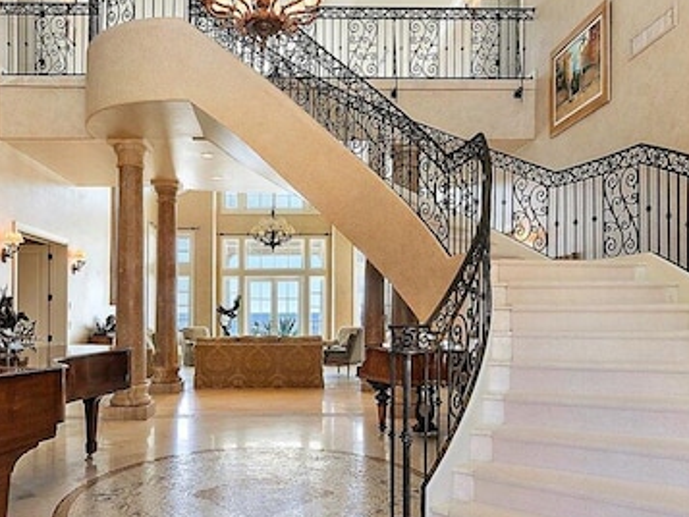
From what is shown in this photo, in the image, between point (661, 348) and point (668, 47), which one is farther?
point (668, 47)

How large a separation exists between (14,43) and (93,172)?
6.72 feet

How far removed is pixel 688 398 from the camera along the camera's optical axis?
3285 mm

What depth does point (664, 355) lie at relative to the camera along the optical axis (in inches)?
150

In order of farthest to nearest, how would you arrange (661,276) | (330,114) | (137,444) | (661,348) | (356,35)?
(356,35), (330,114), (137,444), (661,276), (661,348)

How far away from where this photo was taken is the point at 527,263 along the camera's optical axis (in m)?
4.94

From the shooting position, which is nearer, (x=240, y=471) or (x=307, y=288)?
(x=240, y=471)

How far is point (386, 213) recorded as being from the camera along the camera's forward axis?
232 inches

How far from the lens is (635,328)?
163 inches

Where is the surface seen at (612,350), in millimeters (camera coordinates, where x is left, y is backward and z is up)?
(-1614, -3832, -568)

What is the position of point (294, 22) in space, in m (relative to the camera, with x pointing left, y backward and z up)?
(0.50, -5.90, 2.23)

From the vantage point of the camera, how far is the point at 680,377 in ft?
11.2

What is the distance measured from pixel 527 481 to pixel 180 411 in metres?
5.65

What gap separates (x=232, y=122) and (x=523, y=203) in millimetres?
3692

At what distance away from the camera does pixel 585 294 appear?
15.1 ft

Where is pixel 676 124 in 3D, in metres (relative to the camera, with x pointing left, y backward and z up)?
(-2.68, -5.30, 1.08)

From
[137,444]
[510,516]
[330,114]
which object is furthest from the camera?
[330,114]

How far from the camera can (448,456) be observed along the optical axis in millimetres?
3185

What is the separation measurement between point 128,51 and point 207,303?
10400 mm

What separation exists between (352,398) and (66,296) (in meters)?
4.78

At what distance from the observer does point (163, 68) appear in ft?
19.8

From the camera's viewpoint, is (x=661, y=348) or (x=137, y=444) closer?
(x=661, y=348)

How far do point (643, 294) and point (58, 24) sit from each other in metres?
7.81
